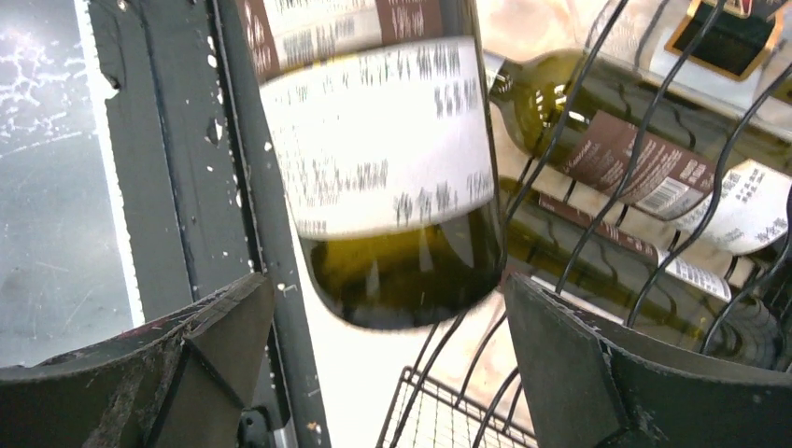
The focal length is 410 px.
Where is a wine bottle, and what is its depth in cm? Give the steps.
Position in the image: (377, 114)
Endpoints: (367, 50), (427, 323)
Apparent span = sqrt((427 - 367)^2 + (323 - 50)^2) = 280 px
Actual span: about 7.7 cm
Depth = focal length * actual span / apparent span = 410 * 7.7 / 280 = 11.3 cm
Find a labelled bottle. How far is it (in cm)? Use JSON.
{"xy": [671, 181], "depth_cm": 23.3}
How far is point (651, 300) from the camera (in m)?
0.240
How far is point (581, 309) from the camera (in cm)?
10.5
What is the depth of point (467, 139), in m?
0.113
